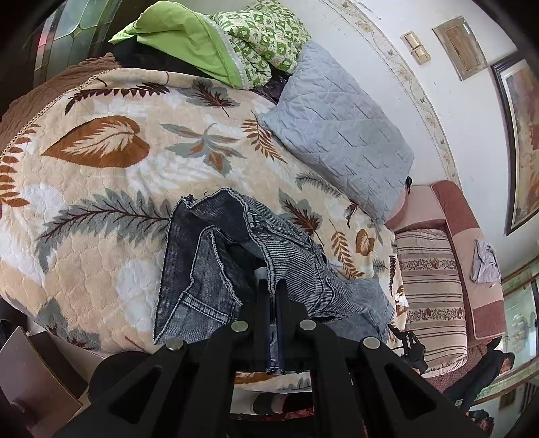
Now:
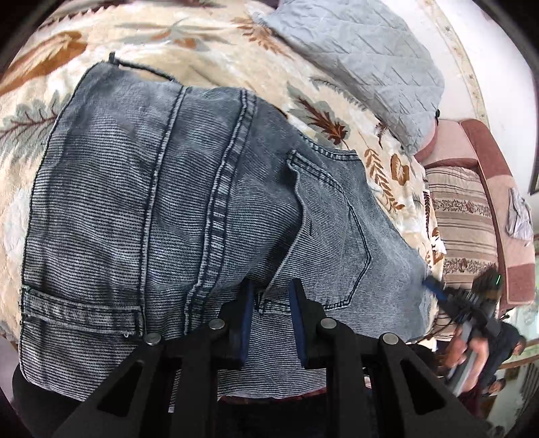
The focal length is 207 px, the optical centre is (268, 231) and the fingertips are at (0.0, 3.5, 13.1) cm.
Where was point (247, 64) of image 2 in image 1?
[254, 178]
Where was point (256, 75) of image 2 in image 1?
[259, 188]
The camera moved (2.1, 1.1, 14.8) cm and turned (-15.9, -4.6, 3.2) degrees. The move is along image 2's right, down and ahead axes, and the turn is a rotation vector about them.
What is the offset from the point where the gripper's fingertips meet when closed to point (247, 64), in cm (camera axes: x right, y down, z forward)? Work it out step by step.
Same point in image 1: (254, 178)
Lens distortion: too large to triangulate
Depth by eye ≈ 20.3 cm
Right of the camera ≈ -2.7 cm
Down from the camera ≈ -21.7 cm
From the fingertips = (right, down, depth) - fingertips = (-2.7, -21.7, 20.3) - (0.0, 3.5, 13.1) = (-2.7, -25.2, 7.2) cm
Between the fingers? no
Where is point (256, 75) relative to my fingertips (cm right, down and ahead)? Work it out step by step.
Same point in image 1: (259, 188)
Lens distortion: too large to triangulate
Depth by eye ≈ 20.7 cm
Right of the camera ≈ -1.6 cm
Down from the camera ≈ -19.8 cm
From the fingertips = (right, down, depth) - fingertips = (-1.6, -19.8, 20.7) - (0.0, 3.5, 13.1) = (-1.6, -23.3, 7.6) cm
Between the fingers? no
